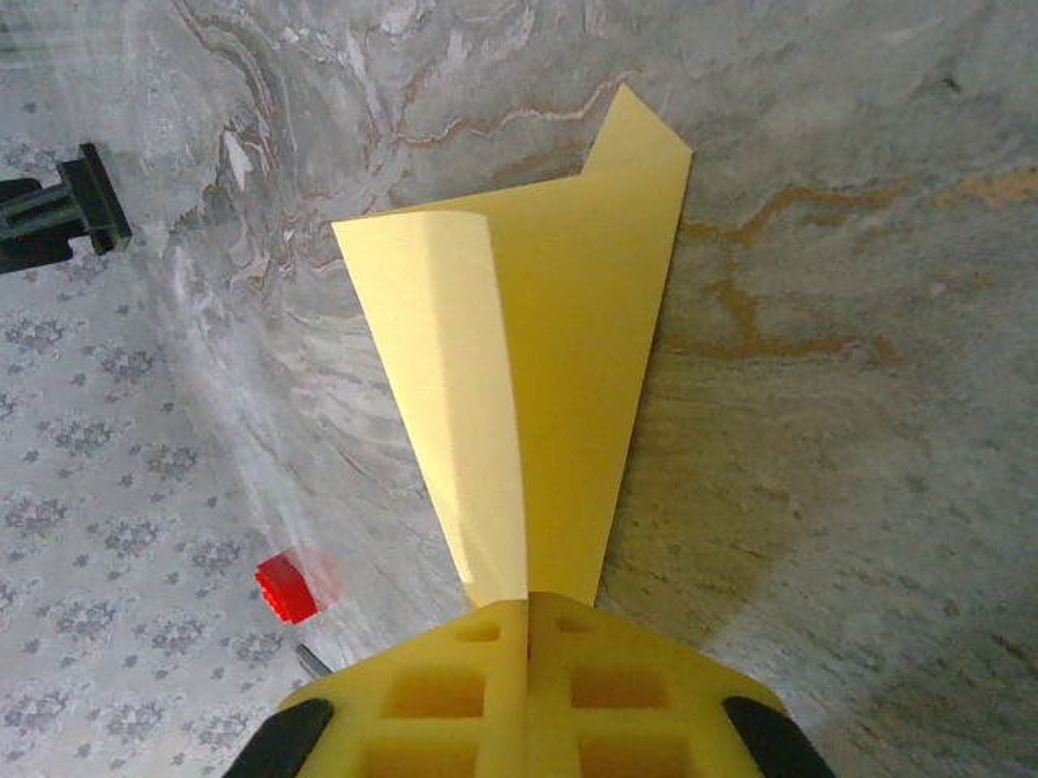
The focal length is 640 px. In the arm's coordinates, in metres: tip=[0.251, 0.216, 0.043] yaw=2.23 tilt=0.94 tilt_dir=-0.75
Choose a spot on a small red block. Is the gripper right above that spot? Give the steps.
Small red block: at (289, 589)
Going straight down, the gripper lands at: (663, 539)
Offset right in the image ~ -0.297 m
Offset up in the image ~ -0.279 m
Image right, in the arm's axes = (cos(yaw), sin(yaw)) = (cos(2.23), sin(2.23)) = (-0.612, 0.790)
Image up, in the arm's axes = (-sin(yaw), cos(yaw)) = (-0.790, -0.612)
Move = offset right * image right + offset up * image up = -0.297 * (-0.612, 0.790) + (-0.279) * (-0.790, -0.612) = (0.402, -0.064) m
Target = tip + move = (0.251, 0.216) + (0.402, -0.064) = (0.653, 0.152) m
Length of the move = sqrt(0.402**2 + (-0.064)**2) = 0.407 m
Lined up (within 0.02 m)? 0.407 >= 0.02, so no
